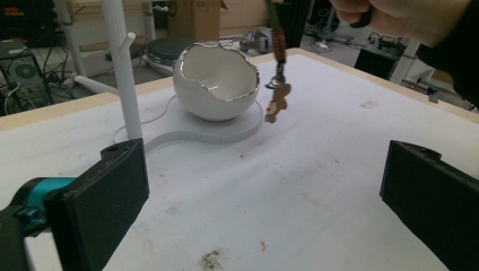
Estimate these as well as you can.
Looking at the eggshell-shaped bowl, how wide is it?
Somewhere near 125 millimeters.

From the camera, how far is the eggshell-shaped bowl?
Somewhere near 423 millimeters.

